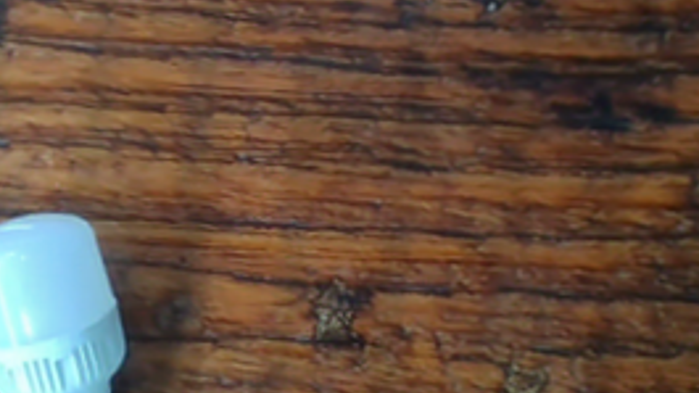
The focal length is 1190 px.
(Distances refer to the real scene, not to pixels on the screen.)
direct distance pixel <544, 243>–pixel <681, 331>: 60 millimetres
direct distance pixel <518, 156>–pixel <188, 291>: 134 millimetres
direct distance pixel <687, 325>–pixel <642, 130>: 75 millimetres
